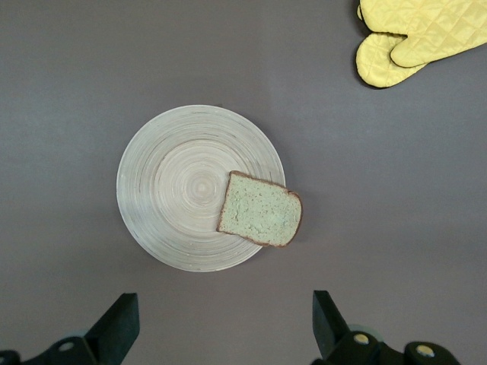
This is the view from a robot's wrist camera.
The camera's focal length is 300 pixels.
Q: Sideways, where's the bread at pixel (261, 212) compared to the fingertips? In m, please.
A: I need to move sideways to line up with the bread at pixel (261, 212), and the move is 0.04 metres right.
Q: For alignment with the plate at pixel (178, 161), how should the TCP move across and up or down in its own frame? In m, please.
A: To line the gripper up with the plate at pixel (178, 161) in its own frame, it should move 0.12 metres left and 0.07 metres up.
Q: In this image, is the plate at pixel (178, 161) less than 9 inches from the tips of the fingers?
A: Nope.
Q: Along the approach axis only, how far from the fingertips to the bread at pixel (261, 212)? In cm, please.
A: The axial distance from the jaws to the bread at pixel (261, 212) is 35 centimetres.
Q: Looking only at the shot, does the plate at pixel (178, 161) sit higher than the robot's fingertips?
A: Yep.
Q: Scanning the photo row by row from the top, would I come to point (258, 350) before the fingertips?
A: Nope.
